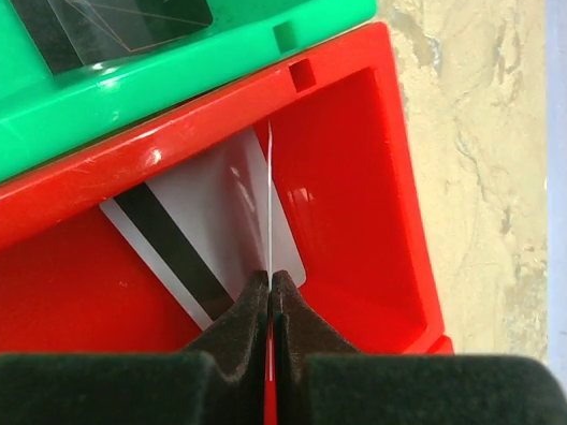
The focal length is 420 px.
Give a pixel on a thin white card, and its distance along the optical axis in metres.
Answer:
[269, 186], 0.189 metres

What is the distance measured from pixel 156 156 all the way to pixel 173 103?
0.012m

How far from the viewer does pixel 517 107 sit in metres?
0.326

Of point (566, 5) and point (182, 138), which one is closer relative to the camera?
point (182, 138)

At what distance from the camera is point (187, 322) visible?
185mm

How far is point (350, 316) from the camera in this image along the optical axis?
7.24 inches

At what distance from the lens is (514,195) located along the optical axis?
0.346 m

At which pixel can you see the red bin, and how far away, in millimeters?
(352, 186), 155 millimeters

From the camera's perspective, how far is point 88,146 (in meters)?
0.083

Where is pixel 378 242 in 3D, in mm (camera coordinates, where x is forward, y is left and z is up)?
(160, -36, -11)

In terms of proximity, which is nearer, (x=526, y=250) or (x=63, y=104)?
(x=63, y=104)

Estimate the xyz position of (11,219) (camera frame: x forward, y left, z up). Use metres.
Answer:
(0.074, 0.049, -0.001)

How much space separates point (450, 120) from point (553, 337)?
1.016ft

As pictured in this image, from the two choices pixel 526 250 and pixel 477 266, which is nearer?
pixel 477 266

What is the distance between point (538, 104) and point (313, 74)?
1.020 feet

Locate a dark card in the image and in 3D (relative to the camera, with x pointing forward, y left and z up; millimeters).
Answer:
(116, 14), at (146, 58, 68)

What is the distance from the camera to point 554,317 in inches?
17.07

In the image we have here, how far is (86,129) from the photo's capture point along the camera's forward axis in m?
0.081

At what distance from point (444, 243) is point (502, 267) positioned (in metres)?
0.093

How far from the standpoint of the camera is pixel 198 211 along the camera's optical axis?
175 mm
